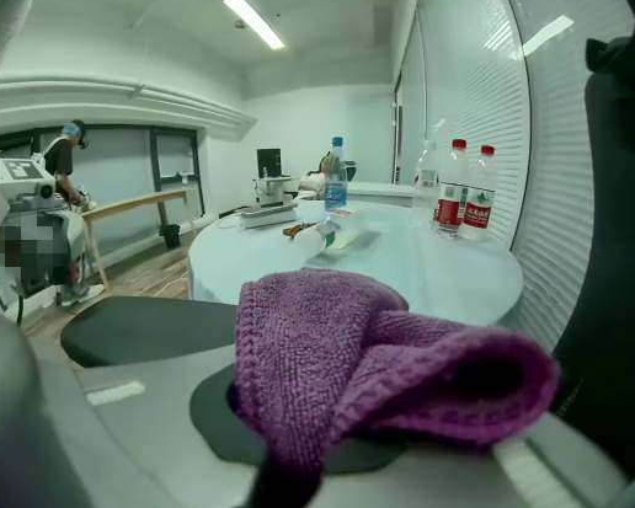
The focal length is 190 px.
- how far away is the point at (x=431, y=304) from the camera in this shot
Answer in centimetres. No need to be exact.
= 19
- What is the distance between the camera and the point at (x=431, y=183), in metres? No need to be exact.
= 0.40
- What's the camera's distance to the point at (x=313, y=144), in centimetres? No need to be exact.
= 319
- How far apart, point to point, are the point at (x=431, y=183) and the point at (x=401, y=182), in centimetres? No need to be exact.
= 198
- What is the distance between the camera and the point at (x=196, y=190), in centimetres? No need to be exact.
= 313
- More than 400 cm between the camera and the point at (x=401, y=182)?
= No.
